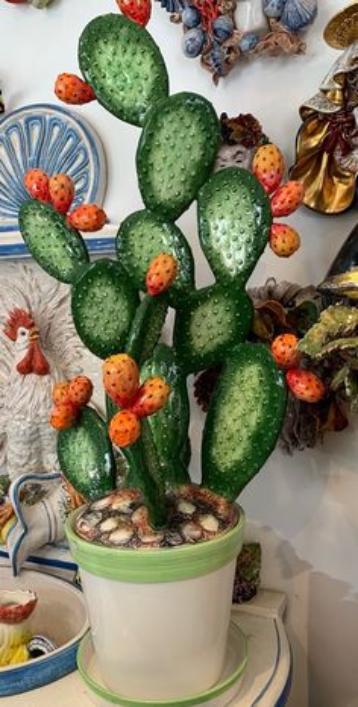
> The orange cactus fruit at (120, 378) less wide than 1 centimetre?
No.
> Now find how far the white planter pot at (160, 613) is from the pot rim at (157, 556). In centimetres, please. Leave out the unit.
5.5
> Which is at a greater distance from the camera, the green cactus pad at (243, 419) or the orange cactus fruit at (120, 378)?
green cactus pad
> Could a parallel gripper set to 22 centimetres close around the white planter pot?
Yes.
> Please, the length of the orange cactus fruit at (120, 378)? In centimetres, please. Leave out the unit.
4.2
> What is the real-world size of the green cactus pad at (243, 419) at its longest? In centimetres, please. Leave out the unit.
14.1
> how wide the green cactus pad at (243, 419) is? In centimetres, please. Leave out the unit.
6.7
